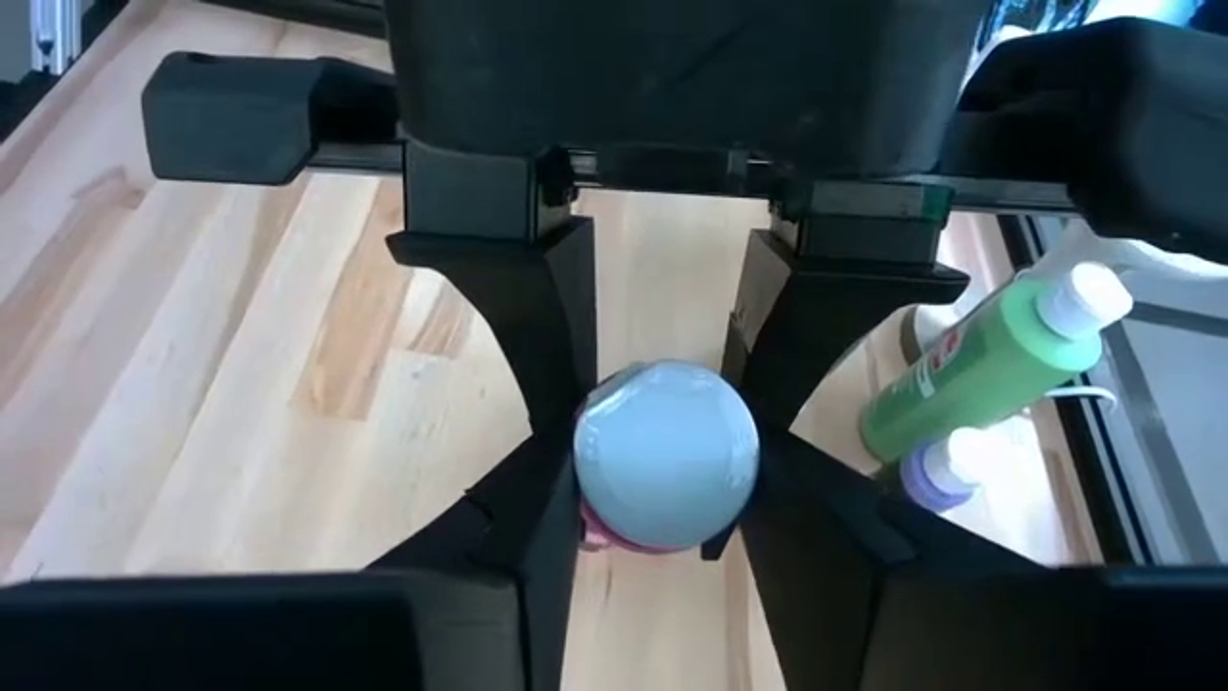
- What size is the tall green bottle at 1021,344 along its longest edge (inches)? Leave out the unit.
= 6.3
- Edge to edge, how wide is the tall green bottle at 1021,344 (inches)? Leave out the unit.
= 2.0
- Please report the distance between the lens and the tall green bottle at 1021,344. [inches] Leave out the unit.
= 11.0
